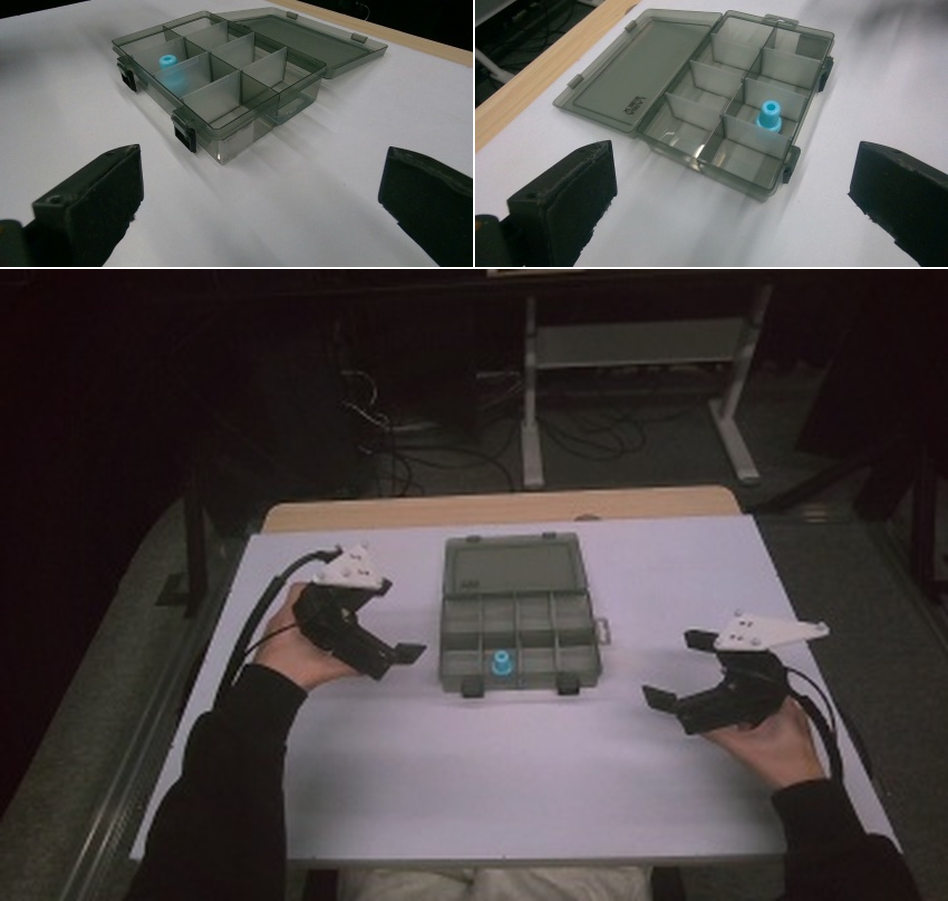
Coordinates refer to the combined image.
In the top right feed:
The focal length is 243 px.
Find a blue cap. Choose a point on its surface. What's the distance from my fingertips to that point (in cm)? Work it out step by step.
Where the fingertips would meet: at (732, 150), depth ≈ 11.4 cm
Blue cap: at (769, 116), depth ≈ 22.2 cm
Ahead = object depth - fingertip depth = 22.2 - 11.4 = 10.8 cm
Right of the fingertips ≈ 4.3 cm
Down from the fingertips ≈ -2.3 cm
Straight-line distance = √(ahead² + right² + down²) = √(10.8² + 4.3² + (-2.3)²) = 11.8 cm
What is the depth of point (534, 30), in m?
1.580
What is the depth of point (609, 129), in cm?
27.3
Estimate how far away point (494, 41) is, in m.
1.523
